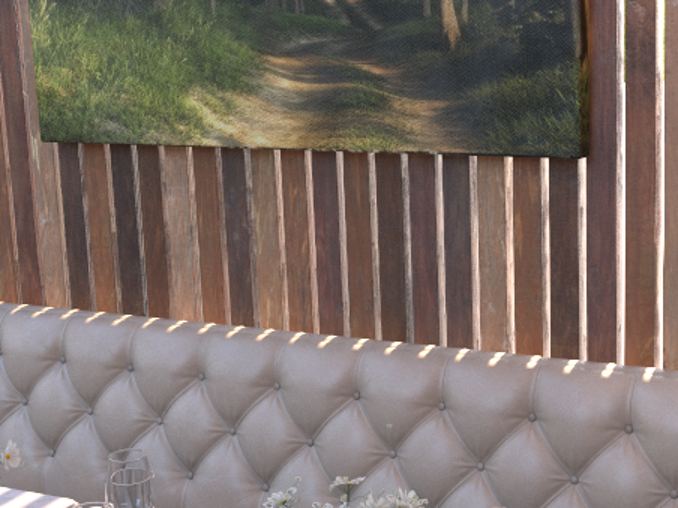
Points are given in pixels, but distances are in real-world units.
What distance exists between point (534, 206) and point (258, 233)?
823 millimetres

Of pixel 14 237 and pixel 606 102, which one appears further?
pixel 14 237

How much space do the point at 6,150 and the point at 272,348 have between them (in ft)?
3.79

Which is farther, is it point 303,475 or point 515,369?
point 303,475

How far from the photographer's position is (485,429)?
125 inches

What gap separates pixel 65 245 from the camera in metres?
4.06

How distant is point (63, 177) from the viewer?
3982 mm

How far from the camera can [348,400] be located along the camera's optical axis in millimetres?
3395

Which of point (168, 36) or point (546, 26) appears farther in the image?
point (168, 36)

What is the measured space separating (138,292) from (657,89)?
1.66 meters

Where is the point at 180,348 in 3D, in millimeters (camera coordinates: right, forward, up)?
(-427, 3634, -256)

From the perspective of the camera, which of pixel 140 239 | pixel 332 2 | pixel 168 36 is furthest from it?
pixel 140 239

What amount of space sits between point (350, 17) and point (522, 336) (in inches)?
35.9

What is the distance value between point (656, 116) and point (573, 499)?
3.01 feet

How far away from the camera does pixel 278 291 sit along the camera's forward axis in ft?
12.1

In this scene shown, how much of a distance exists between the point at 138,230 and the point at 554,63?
1.40m

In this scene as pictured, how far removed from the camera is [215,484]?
3.51 m

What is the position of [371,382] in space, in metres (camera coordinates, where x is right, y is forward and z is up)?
(0.08, 3.34, -0.32)

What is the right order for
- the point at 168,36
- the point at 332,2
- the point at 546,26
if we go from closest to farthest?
the point at 546,26
the point at 332,2
the point at 168,36

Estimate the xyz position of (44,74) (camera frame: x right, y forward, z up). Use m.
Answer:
(-0.84, 3.85, 0.51)

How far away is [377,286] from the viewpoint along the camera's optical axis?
355 cm

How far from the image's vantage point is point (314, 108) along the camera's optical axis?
3.43 meters

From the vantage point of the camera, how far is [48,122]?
152 inches
